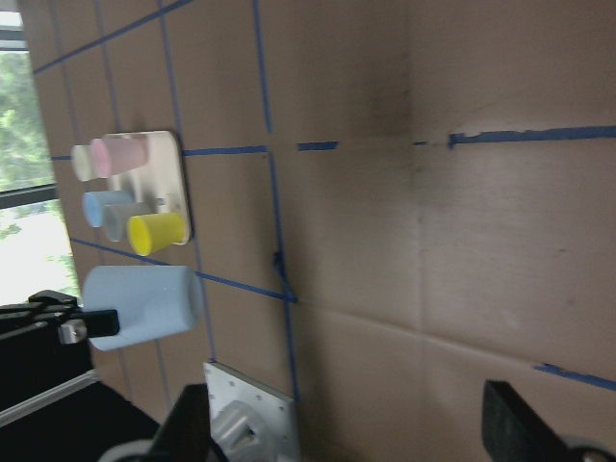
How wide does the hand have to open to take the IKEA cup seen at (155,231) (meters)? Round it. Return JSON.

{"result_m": 0.07}

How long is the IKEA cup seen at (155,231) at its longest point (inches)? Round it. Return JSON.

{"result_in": 4}

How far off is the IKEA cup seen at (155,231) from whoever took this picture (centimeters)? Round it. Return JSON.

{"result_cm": 81}

